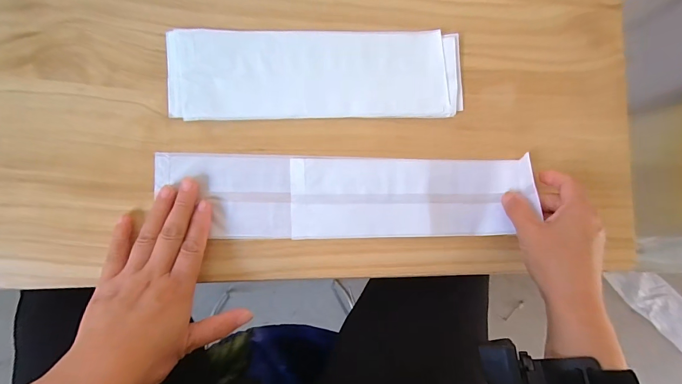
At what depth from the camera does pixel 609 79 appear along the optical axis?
39.4 centimetres

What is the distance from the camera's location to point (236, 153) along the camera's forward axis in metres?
0.321

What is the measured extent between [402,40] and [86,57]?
0.289 meters

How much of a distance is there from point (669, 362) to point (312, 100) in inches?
51.76

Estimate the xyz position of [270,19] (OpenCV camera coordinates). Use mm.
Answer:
(-68, -166, 339)

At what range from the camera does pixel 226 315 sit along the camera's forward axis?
283 mm

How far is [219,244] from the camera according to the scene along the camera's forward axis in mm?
307

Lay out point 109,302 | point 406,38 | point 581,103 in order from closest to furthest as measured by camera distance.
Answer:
point 109,302 < point 406,38 < point 581,103

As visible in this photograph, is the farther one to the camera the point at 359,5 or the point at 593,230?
the point at 359,5

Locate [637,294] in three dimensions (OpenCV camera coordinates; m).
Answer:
(0.820, 0.283, 0.971)

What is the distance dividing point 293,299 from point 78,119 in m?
0.620

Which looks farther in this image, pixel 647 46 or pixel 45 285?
pixel 647 46

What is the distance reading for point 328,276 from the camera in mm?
333

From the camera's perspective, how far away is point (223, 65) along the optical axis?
1.047 ft

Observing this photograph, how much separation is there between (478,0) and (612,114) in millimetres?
195

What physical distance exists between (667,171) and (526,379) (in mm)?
471

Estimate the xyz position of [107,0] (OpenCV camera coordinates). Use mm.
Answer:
(-211, -172, 317)

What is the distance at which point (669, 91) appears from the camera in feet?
1.714

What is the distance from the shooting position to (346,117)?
1.106ft

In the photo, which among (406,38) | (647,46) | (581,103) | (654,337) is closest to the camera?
(406,38)

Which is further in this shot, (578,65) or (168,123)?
(578,65)

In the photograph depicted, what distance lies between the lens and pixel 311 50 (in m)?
0.336

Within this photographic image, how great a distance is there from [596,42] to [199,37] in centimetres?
41.9
